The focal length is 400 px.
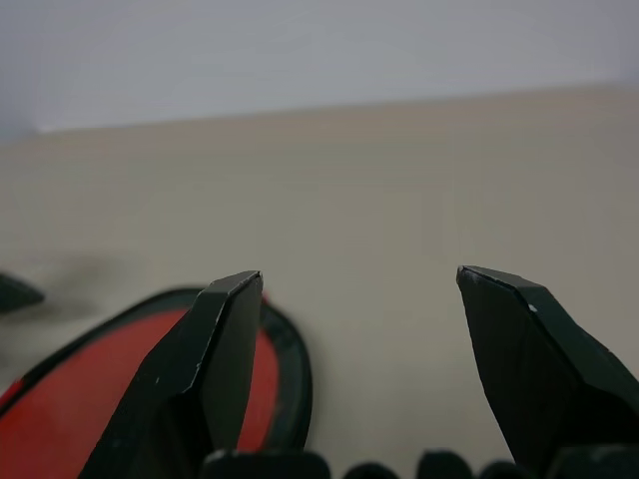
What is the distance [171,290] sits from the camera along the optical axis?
0.264 metres

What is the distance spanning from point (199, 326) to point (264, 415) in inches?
4.85

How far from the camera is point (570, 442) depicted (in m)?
0.061

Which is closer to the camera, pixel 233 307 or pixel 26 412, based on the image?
pixel 233 307

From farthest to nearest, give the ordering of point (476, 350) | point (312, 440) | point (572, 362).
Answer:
point (312, 440)
point (476, 350)
point (572, 362)

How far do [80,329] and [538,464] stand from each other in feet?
0.911

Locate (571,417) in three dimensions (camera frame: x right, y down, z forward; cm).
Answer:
(4.0, 2.8, 6.1)

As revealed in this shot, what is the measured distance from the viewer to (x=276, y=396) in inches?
7.16

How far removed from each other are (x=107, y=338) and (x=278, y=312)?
0.105 metres

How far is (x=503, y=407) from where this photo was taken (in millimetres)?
76

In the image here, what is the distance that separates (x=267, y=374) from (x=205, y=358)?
13.7cm

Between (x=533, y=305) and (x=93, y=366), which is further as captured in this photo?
(x=93, y=366)

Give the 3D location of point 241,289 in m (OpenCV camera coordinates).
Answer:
(-0.015, 0.011, 0.083)

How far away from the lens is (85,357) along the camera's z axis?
0.231m

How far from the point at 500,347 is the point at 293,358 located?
0.133m

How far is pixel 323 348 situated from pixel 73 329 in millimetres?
175

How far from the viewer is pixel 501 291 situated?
79mm

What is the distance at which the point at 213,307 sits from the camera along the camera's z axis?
0.073 meters

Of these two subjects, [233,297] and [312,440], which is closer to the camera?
[233,297]

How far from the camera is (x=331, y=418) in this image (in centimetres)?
18.1

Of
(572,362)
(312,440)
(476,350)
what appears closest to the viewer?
(572,362)

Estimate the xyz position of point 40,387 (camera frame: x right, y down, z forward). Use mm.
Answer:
(-154, 85, 223)

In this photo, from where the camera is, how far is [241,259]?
297 millimetres
